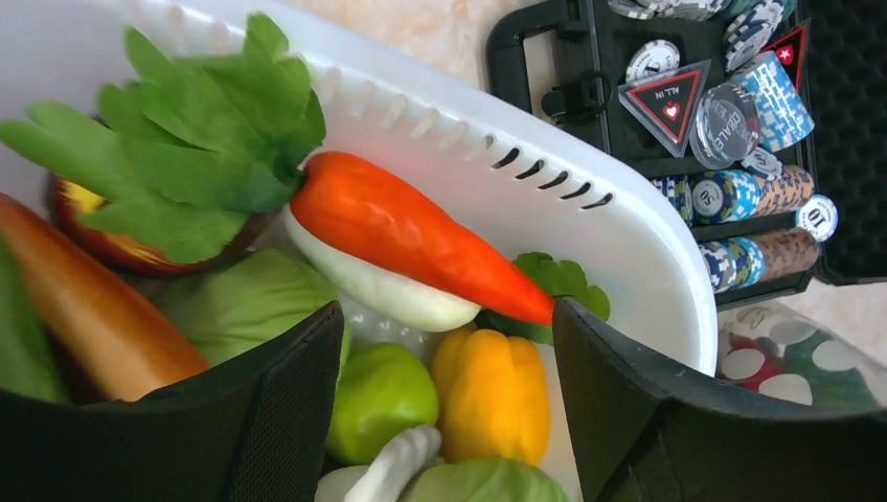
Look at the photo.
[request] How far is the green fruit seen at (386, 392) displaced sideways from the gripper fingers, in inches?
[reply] Looks like 1.3 in to the left.
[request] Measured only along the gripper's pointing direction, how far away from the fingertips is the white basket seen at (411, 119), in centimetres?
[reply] Approximately 6.2 cm.
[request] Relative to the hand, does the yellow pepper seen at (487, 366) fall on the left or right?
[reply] Going by the photo, right.
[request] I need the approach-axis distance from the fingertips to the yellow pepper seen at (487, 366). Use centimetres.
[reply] That'd be 3.6 cm.
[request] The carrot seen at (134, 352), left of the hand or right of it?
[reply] Left for the carrot seen at (134, 352).
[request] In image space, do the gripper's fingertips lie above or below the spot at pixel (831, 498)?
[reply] In the image, the gripper's fingertips are above the spot at pixel (831, 498).
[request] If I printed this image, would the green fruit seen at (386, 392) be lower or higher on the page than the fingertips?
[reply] In the image, the green fruit seen at (386, 392) appears lower than the fingertips.
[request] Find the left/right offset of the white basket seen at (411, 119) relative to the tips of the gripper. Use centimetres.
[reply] Around 1.5 cm to the left.
